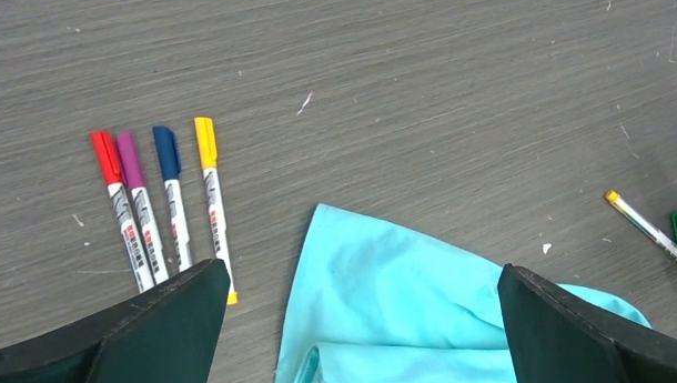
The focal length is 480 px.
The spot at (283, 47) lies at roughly 40.4 centimeters from the camera.
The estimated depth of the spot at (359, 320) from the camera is 35.0 centimeters.
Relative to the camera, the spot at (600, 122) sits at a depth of 44.9 centimeters.
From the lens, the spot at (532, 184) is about 41.8 centimeters away.
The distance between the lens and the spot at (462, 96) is 42.6 centimeters.
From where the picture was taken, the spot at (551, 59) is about 45.5 centimeters away.
